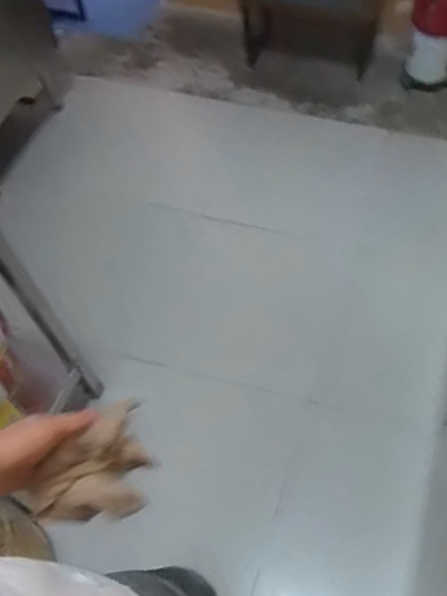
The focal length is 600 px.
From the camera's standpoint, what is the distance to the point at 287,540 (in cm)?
152.2

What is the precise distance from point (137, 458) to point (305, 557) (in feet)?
3.033

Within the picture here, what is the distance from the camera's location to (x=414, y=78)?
2659 millimetres

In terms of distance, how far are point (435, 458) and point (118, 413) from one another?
39.23 inches

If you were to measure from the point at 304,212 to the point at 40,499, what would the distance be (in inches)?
74.60

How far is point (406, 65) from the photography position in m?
2.633

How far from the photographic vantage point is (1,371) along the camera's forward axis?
1580 millimetres

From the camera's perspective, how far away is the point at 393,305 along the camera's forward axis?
2232 millimetres

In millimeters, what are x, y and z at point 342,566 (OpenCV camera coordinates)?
(307, 689, 1437)

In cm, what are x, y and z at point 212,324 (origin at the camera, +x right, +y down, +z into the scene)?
(-3.3, 12.4, 258.9)

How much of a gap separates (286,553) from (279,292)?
1.214 meters

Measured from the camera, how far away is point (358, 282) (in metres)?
2.364

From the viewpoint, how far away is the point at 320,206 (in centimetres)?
239.2

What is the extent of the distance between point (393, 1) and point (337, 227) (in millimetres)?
1032

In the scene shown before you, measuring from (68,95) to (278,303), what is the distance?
121.6 centimetres

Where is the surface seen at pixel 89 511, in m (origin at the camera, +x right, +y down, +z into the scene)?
(-0.158, 0.263, 0.733)

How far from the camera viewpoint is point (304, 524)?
153.2cm

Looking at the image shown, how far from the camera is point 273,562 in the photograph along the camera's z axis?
1500 mm
